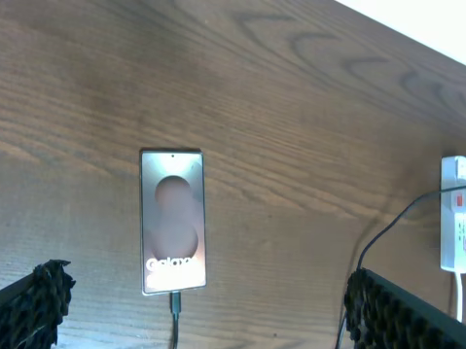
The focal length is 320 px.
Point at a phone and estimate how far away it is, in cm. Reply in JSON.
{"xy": [171, 166], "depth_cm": 37.6}
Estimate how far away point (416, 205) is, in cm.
54.5
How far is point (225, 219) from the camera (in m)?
0.406
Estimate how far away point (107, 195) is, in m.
0.354
